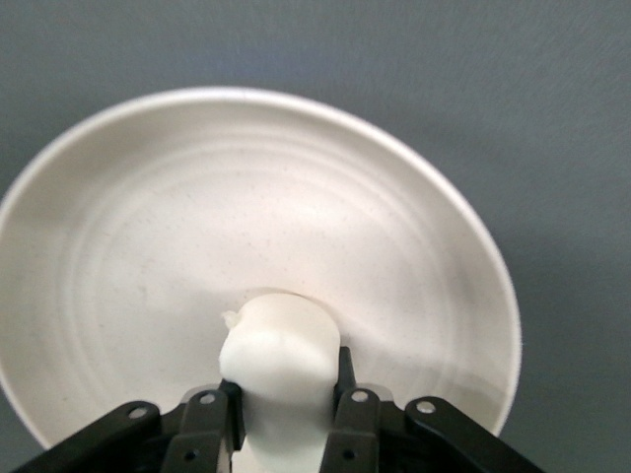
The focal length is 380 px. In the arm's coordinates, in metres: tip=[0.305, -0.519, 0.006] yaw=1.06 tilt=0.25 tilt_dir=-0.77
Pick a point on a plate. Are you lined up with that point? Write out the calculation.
Plate: at (184, 204)
Where the gripper would land: (294, 385)
Gap right in the picture ≈ -0.041 m
Gap up in the picture ≈ 0.079 m
Picture right, in the arm's axes = (cos(yaw), sin(yaw)) = (cos(1.06), sin(1.06)) = (0.489, 0.872)
Picture up, in the arm's axes = (-sin(yaw), cos(yaw)) = (-0.872, 0.489)
Move = gap right * picture right + gap up * picture up = -0.041 * (0.489, 0.872) + 0.079 * (-0.872, 0.489) = (-0.089, 0.003) m
Goal = tip + move = (0.305, -0.519) + (-0.089, 0.003) = (0.216, -0.516) m
Length of the move = sqrt((-0.089)^2 + 0.003^2) = 0.089 m
Lined up (within 0.02 m)? 0.089 >= 0.02, so no
